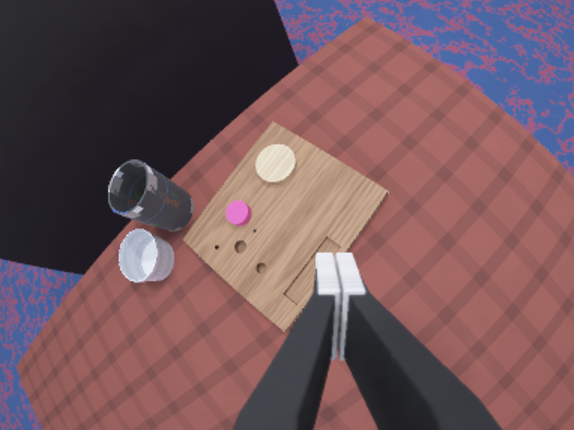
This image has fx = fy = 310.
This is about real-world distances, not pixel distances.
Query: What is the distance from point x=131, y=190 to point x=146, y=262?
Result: About 4 inches.
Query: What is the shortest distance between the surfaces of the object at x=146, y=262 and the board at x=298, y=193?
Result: About 1 inch.
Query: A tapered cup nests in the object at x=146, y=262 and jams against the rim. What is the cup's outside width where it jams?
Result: About 3 inches.
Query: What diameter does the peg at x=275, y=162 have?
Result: About 2 inches.
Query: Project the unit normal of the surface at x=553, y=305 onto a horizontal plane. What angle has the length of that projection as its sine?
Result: About 0°.
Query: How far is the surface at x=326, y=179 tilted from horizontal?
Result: About 0°.
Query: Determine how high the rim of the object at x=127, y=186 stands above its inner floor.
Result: About 4 inches.
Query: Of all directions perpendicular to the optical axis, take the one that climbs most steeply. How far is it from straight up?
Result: About 69°.
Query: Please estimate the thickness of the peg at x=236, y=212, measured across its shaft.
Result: About 1 inch.
